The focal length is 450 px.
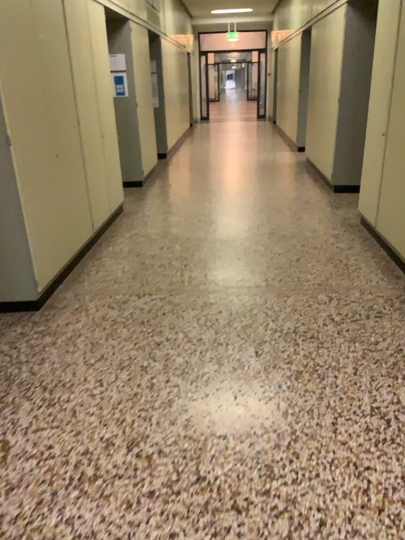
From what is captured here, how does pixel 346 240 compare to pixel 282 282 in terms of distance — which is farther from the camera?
pixel 346 240

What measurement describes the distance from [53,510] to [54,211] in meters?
2.23

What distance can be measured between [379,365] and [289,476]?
3.11ft

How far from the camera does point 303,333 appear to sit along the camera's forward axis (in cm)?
275

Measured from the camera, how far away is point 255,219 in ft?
16.1

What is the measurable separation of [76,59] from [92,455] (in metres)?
3.28

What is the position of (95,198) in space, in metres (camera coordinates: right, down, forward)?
(-1.05, -0.64, 4.41)

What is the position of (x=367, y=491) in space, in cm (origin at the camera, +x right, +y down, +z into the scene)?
(62, 86, 170)

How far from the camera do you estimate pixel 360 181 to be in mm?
4355

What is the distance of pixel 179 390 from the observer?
2285 mm

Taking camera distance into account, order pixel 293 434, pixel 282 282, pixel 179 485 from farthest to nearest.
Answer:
pixel 282 282 > pixel 293 434 > pixel 179 485

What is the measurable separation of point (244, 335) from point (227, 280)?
0.81 metres

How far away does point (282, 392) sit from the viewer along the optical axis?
7.35ft

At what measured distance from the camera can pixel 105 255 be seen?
409cm

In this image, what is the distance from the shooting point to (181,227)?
472 cm

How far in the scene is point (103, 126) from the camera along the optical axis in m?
4.76

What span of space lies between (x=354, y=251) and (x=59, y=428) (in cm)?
289

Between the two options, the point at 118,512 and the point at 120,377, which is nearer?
the point at 118,512

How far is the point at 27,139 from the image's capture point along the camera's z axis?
9.47ft

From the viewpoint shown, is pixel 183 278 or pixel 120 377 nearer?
pixel 120 377

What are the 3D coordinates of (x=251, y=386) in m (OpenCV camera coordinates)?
(0.25, 0.62, 2.30)

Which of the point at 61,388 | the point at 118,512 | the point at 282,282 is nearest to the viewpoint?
the point at 118,512

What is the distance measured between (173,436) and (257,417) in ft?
1.31
